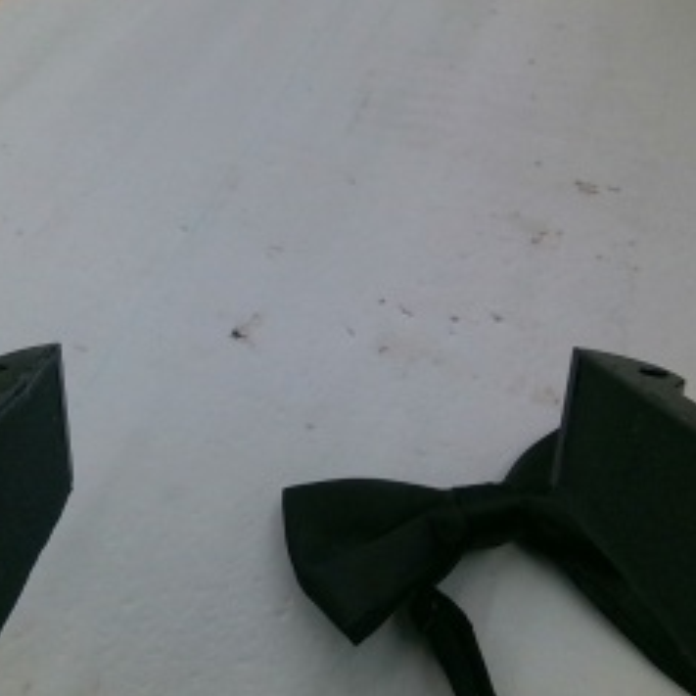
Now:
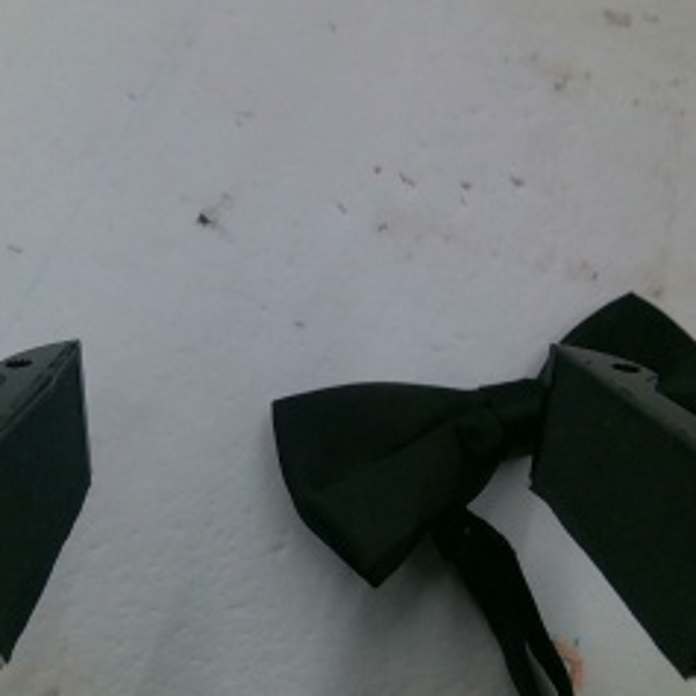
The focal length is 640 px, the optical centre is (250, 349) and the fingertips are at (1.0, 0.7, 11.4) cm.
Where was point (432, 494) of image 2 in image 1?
[408, 571]
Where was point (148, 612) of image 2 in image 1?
[170, 659]
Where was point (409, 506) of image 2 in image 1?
[386, 580]
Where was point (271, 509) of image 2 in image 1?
[277, 579]
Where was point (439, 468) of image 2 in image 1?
[414, 550]
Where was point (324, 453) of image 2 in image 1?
[323, 533]
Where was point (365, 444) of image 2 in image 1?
[356, 528]
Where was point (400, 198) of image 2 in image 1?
[399, 325]
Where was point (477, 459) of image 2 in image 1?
[445, 546]
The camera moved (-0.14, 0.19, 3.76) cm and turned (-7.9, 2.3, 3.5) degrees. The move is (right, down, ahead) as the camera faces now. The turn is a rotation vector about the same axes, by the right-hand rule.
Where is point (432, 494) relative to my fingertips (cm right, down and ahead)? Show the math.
In image 1: (408, 571)
Lens distortion: small
Corrected for the turn = (408, 571) rotated by (7.9, -2.3, -3.5) degrees = (386, 466)
Parallax in x = 386 − 432 = -46 px
Pixels from centre = 386 − 250 = 136 px
Depth = (focal length × move right − pixels from centre × move ahead) / parallax = (640 × (-0.14) − 136 × 3.76) / (-46) = (-89.6 − 511.36) / (-46) = -600.96 / (-46) = 13.1 cm
Right of the camera = (x − centre x) × depth / focal length = (432 − 250) × 13.1 / 640 = 3.7 cm
Down from the camera = (y − centre y) × depth / focal length = (494 − 349) × 13.1 / 640 = 3.0 cm
From the fingertips = (right, down, depth) − fingertips = (3.7, 3.0, 13.1) − (1.0, 0.7, 11.4) = (2.7, 2.3, 1.7) cm
Between the fingers? no
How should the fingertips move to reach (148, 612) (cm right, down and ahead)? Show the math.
In image 1: (170, 659)
Lens distortion: small
Corrected for the turn = (170, 659) rotated by (7.9, -2.3, -3.5) degrees = (164, 562)
Parallax in y = 562 − 612 = -50 px
Pixels from centre = 562 − 349 = 213 px
Depth = (focal length × move down − pixels from centre × move ahead) / parallax = (640 × 0.19 − 213 × 3.76) / (-50) = (121.6 − 800.88) / (-50) = -679.28 / (-50) = 13.6 cm
Right of the camera = (x − centre x) × depth / focal length = (148 − 250) × 13.6 / 640 = -2.2 cm
Down from the camera = (y − centre y) × depth / focal length = (612 − 349) × 13.6 / 640 = 5.6 cm
From the fingertips = (right, down, depth) − fingertips = (-2.2, 5.6, 13.6) − (1.0, 0.7, 11.4) = (-3.2, 4.9, 2.2) cm
Between the fingers? no
